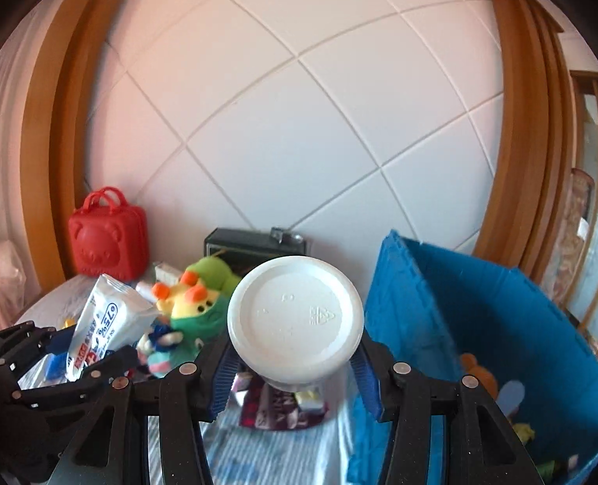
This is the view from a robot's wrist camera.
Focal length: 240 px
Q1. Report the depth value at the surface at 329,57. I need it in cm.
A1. 55.4 cm.

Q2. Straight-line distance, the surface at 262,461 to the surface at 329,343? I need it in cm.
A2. 36.3 cm.

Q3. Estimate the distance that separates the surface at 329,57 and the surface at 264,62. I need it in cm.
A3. 19.0 cm.

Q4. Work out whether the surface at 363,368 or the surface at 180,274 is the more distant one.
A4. The surface at 180,274.

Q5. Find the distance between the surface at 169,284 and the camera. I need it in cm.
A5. 61.7 cm.

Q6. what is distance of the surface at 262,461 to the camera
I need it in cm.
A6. 26.3 cm.

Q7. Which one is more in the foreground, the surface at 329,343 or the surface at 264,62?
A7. The surface at 329,343.

